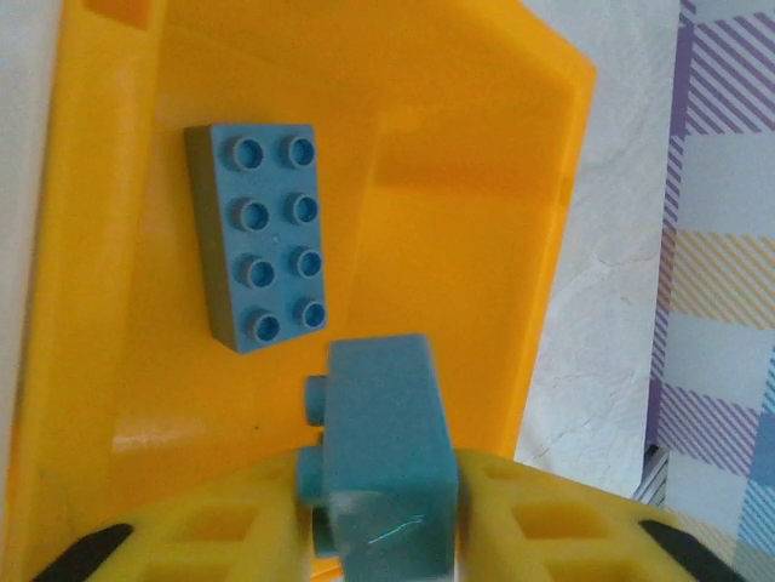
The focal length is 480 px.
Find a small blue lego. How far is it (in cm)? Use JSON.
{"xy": [378, 481], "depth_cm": 7.0}
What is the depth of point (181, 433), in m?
0.151
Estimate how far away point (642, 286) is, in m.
0.389
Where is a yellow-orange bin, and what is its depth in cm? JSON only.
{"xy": [445, 106], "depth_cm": 15.1}
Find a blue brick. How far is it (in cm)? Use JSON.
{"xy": [254, 175], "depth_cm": 13.0}
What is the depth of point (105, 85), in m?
0.064
